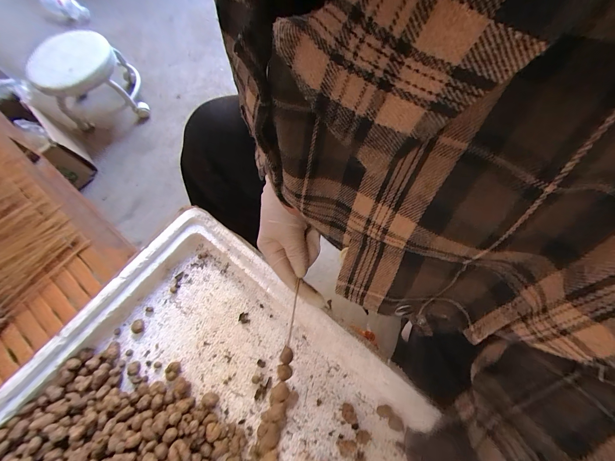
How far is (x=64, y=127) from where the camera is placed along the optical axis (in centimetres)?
93.7

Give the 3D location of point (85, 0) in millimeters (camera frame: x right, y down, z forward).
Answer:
(-1028, -1065, 1252)

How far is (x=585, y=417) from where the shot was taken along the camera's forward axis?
0.172 m

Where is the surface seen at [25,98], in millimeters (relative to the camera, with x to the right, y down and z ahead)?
(-930, -435, 891)

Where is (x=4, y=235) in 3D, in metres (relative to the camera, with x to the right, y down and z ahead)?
(-0.501, 0.009, 0.447)

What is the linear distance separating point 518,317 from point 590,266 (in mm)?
49

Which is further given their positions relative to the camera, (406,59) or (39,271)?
(39,271)

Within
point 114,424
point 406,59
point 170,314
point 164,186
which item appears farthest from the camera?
point 164,186

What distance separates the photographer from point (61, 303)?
42.7 cm

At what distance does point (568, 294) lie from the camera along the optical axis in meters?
0.114

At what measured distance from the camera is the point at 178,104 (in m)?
1.038

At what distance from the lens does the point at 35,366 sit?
327 millimetres

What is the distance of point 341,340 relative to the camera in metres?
0.317

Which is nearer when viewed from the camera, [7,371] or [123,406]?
[123,406]

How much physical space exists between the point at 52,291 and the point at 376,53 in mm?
563

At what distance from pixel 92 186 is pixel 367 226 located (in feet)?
3.572

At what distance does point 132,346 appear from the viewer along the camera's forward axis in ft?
1.173

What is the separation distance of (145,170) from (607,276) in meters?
1.096

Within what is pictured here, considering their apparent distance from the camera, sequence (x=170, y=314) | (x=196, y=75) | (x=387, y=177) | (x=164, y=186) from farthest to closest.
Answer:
(x=196, y=75)
(x=164, y=186)
(x=170, y=314)
(x=387, y=177)

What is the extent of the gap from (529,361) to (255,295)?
292 mm

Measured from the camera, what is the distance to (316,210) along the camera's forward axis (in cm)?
17.9

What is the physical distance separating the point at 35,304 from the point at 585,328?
621 millimetres

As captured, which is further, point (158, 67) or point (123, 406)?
point (158, 67)
